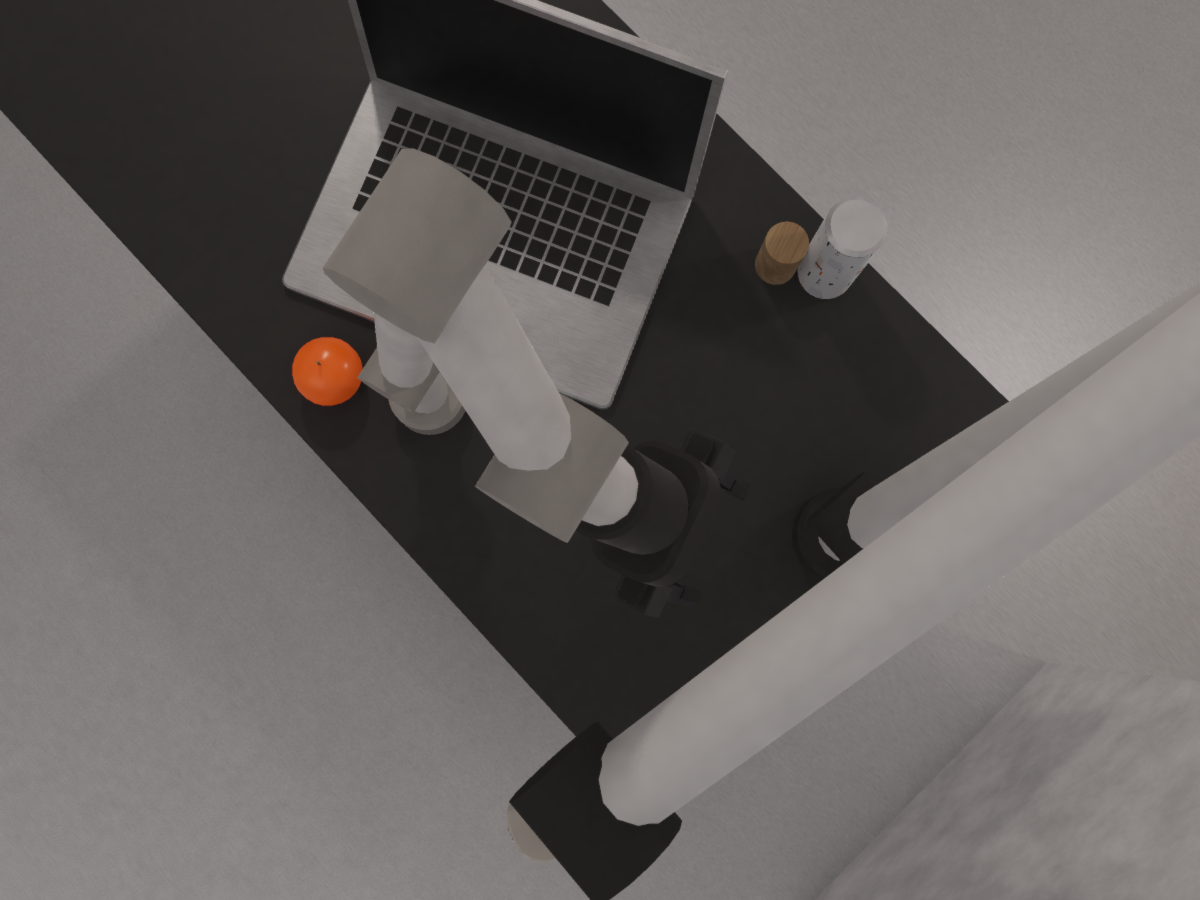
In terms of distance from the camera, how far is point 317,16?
1088 millimetres

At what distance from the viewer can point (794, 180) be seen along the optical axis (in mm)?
1713

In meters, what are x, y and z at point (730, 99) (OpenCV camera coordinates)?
(0.206, -0.554, 1.732)

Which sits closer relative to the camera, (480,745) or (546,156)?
(546,156)

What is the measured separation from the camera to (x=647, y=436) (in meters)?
1.029

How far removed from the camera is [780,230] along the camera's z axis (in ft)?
3.251

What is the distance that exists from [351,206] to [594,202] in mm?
232

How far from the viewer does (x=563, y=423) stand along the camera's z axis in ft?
1.675

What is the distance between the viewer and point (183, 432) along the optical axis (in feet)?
5.420

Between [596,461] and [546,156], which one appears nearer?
[596,461]

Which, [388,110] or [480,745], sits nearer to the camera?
[388,110]

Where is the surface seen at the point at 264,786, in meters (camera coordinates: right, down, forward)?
(-0.483, 0.485, 1.579)

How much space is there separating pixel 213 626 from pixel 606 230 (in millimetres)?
933

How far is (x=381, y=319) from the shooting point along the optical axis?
0.558 meters

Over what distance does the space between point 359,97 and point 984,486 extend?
79.4cm

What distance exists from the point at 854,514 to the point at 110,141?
0.790 meters

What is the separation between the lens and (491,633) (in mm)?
1002

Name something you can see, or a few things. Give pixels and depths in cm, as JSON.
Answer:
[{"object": "can", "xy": [842, 247], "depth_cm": 91.7}]
